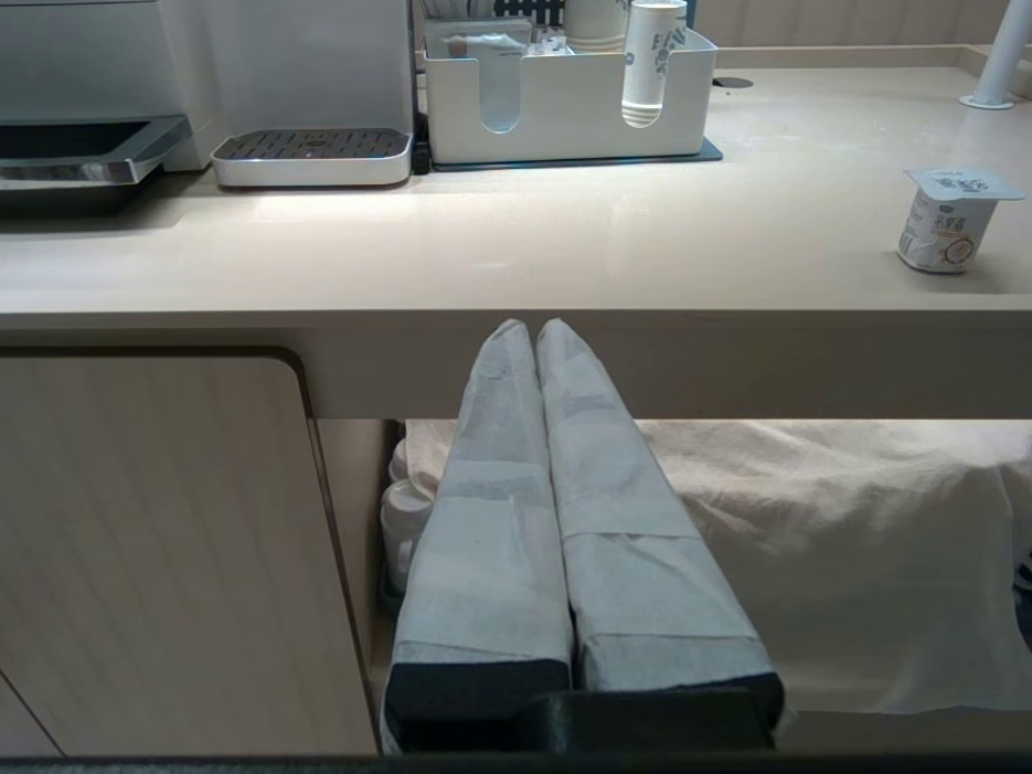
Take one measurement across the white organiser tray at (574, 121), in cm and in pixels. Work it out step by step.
True size ≈ 9.5 cm
Edge pixels: (569, 55), (578, 158)
Apparent size = √((578 - 569)² + (158 - 55)²) = 103 px
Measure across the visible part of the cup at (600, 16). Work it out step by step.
True size ≈ 6.4 cm
Edge pixels: (564, 16), (628, 16)
Apparent size = 628 - 564 = 64 px
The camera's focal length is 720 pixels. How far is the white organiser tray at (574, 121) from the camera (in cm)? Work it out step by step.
Depth = focal length × true size / apparent size = 720 × 9.5 / 103 = 66.4 cm
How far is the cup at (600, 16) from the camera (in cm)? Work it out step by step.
Depth = focal length × true size / apparent size = 720 × 6.4 / 64 = 72.0 cm
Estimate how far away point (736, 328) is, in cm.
49.9
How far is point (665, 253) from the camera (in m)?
0.56
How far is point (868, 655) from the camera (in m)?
0.80
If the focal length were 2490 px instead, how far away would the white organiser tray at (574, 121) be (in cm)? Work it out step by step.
Depth = focal length × true size / apparent size = 2490 × 9.5 / 103 = 229.7 cm
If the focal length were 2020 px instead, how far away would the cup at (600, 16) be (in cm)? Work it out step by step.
Depth = focal length × true size / apparent size = 2020 × 6.4 / 64 = 202.0 cm
